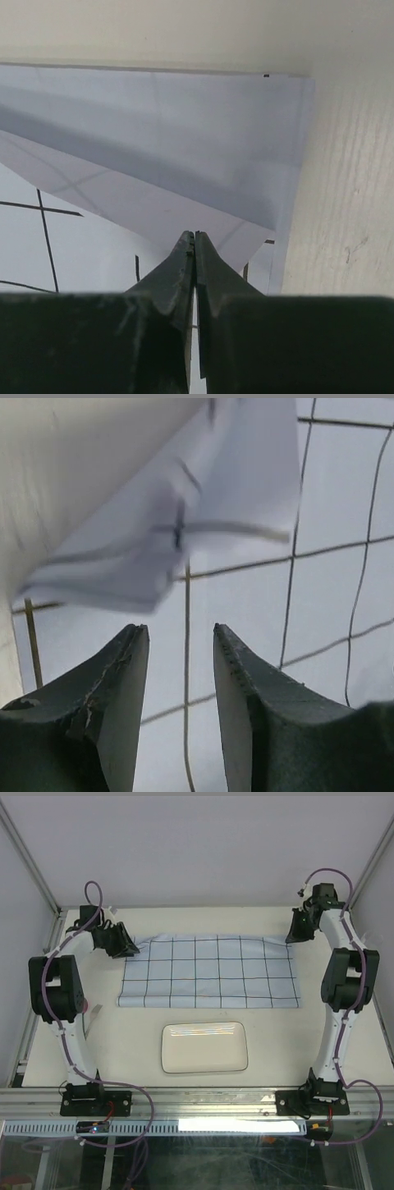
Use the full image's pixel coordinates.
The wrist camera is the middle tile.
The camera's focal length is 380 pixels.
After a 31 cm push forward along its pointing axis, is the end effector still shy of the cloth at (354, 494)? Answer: No
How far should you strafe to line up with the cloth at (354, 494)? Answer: Right by 12.2 cm
